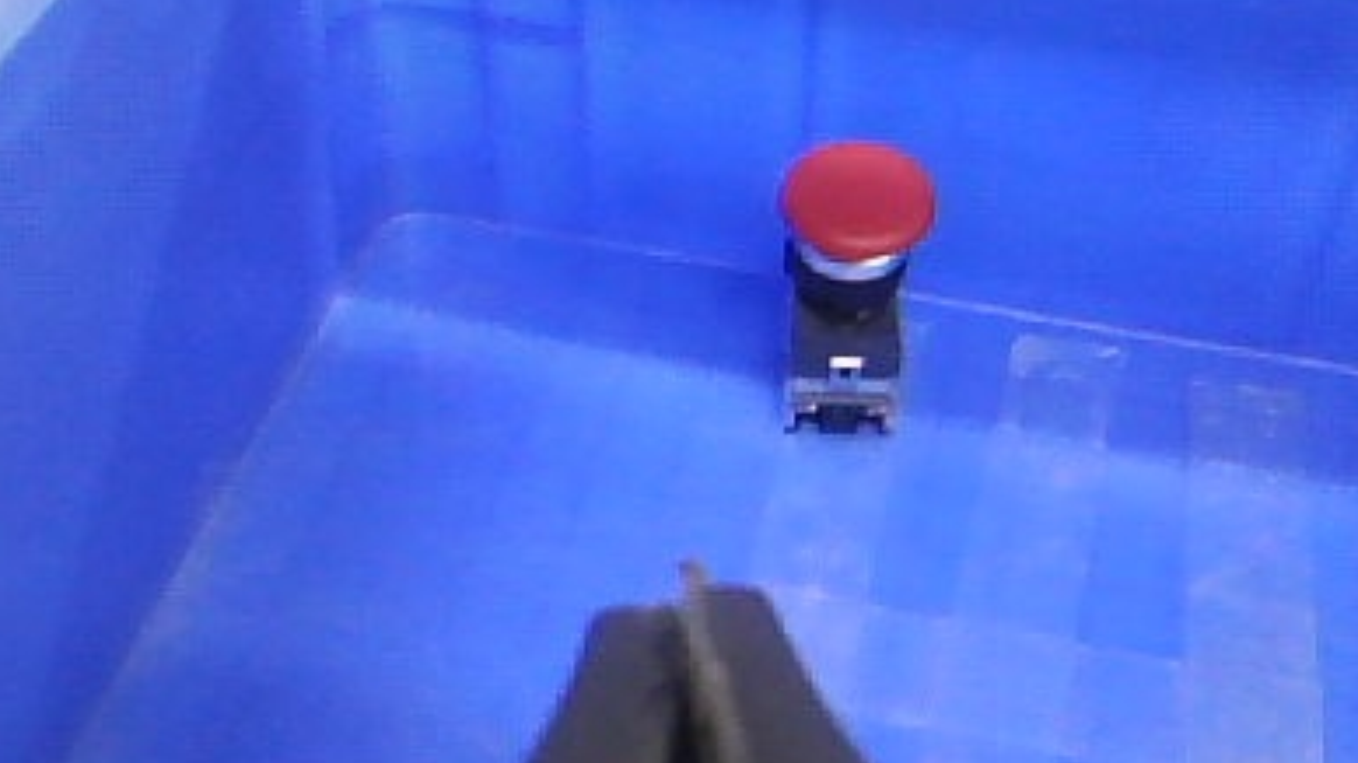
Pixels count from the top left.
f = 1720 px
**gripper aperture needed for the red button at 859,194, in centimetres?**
3.8 cm

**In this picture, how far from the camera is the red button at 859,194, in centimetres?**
42.4 cm

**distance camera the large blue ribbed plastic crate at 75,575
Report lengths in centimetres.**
38.8 cm

